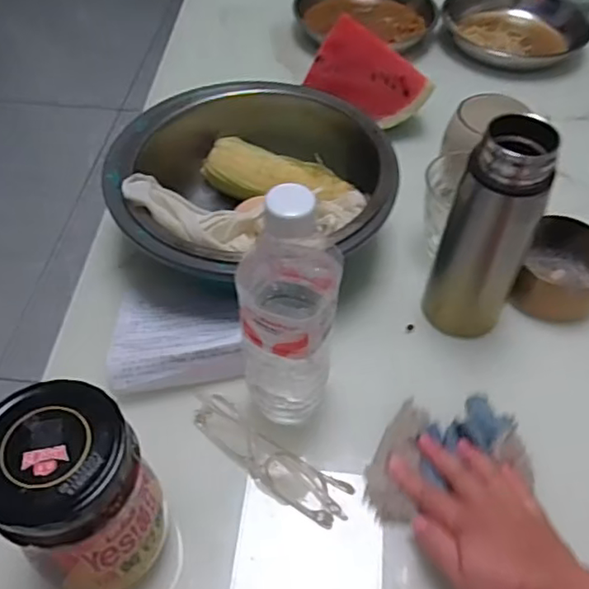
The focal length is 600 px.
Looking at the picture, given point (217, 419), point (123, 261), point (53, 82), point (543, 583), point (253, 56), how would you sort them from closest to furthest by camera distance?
point (543, 583) → point (217, 419) → point (123, 261) → point (253, 56) → point (53, 82)

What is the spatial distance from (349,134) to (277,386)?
0.894 ft

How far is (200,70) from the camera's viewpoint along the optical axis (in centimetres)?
99.1

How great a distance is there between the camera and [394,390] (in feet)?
1.727

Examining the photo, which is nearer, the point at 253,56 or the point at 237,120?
the point at 237,120

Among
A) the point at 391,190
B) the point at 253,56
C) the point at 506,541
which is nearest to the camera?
the point at 506,541

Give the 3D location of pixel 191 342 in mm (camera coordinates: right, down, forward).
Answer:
(-88, 41, 517)

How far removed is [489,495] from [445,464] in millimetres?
38

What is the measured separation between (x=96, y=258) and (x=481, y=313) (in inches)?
15.12

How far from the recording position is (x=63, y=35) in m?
1.917

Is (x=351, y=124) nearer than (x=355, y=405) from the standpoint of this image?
No

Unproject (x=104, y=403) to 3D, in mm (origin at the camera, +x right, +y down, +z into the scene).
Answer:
(-108, 62, 343)

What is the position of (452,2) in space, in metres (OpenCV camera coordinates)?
(0.232, -0.428, 0.885)

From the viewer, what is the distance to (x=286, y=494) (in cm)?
45.9

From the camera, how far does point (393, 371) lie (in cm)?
53.6

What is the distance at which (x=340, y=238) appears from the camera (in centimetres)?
50.9

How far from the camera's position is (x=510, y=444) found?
480 mm

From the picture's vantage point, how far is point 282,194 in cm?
34.4

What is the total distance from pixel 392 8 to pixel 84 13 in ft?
4.594

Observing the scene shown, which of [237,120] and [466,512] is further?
[237,120]

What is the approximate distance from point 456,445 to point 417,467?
0.131ft

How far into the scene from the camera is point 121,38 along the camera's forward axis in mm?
1849

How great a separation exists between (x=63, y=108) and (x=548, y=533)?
67.36 inches
